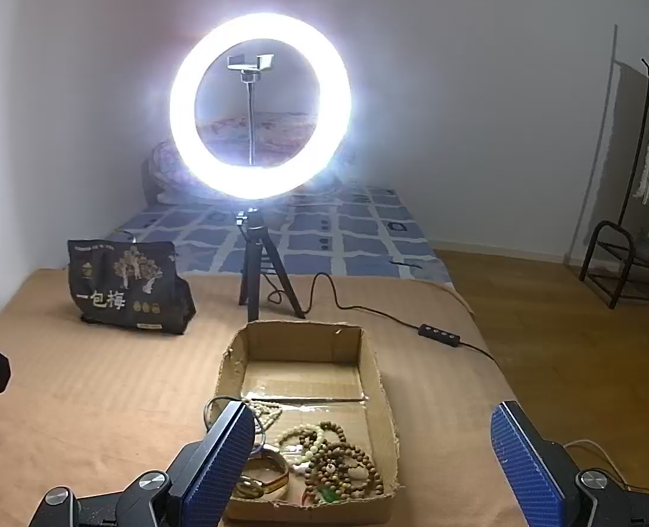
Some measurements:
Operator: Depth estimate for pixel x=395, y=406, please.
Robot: Roughly 43 centimeters
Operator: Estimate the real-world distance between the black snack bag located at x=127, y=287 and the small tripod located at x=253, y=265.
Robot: Roughly 22 centimeters
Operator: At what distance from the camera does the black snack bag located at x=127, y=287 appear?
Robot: Roughly 54 centimeters
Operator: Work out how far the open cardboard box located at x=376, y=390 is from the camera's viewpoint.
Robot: Roughly 39 centimeters
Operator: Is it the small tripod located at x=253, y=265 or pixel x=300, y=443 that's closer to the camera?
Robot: Pixel x=300, y=443
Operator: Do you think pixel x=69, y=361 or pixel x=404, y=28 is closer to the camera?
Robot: Pixel x=69, y=361
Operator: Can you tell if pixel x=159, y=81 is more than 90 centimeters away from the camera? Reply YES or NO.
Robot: YES
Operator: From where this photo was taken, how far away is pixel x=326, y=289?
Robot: Roughly 72 centimeters
